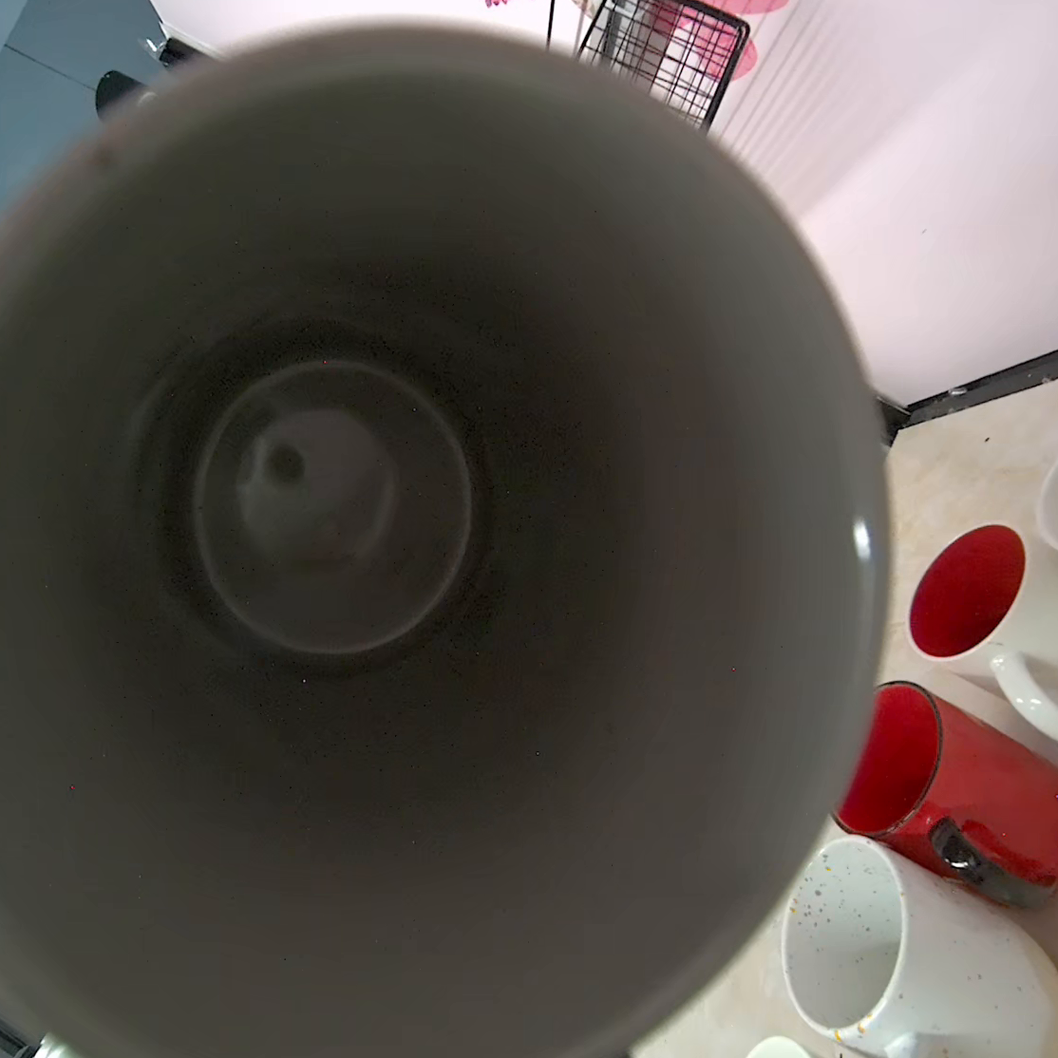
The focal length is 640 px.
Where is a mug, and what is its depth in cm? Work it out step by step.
Pixel: (920, 976)
Opposite edges: (858, 1051), (1000, 915)
Size in the image = √((1000 − 858)² + (1051 − 915)²) = 197 px
Real size ≈ 9.2 cm
Distance = focal length × real size / size in the image = 640 × 9.2 / 197 = 29.9 cm
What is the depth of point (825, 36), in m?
0.41
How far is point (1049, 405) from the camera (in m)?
0.49
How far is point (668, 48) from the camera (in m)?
0.44
